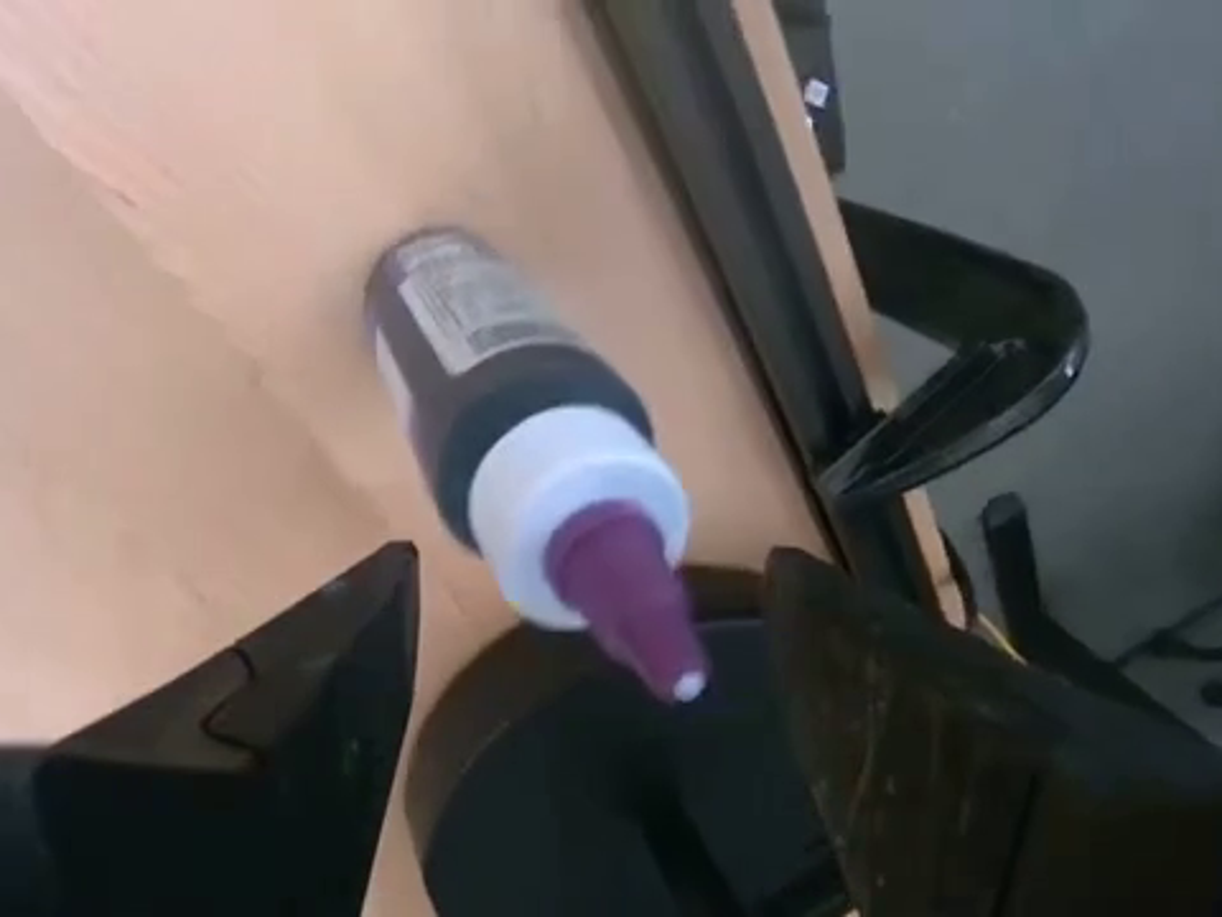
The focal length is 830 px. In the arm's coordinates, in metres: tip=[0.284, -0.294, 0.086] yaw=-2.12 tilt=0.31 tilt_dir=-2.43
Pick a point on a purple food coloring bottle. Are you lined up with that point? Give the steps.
Purple food coloring bottle: pixel (518, 447)
Going straight down, the gripper lands at: (597, 597)
Offset right in the image ≈ -0.008 m
Offset up in the image ≈ 0.019 m
Image right, in the arm's axes = (cos(yaw), sin(yaw)) = (cos(-2.12), sin(-2.12)) = (-0.522, -0.853)
Image up, in the arm's axes = (-sin(yaw), cos(yaw)) = (0.853, -0.522)
Move = offset right × image right + offset up × image up = -0.008 × (-0.522, -0.853) + 0.019 × (0.853, -0.522) = (0.020, -0.003) m
New position = tip + move = (0.284, -0.294) + (0.020, -0.003) = (0.304, -0.297) m
Length of the move = √(0.020² + (-0.003)²) = 0.02022 m
Lined up (within 0.02 m)? 0.02022 ≥ 0.02, so no
